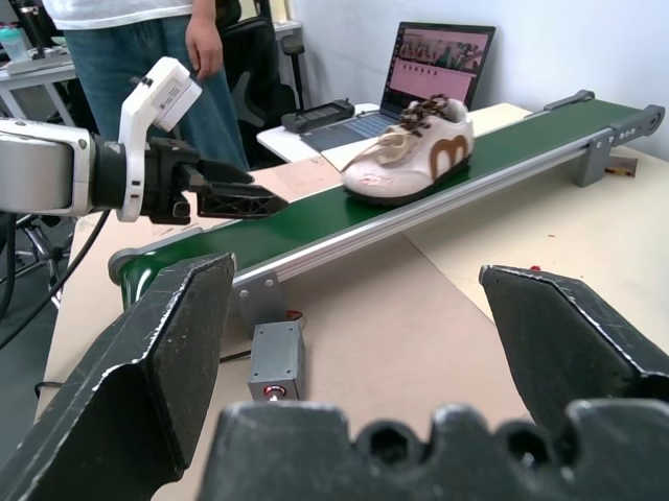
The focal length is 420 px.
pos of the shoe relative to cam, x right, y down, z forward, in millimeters (90, -97, 408)
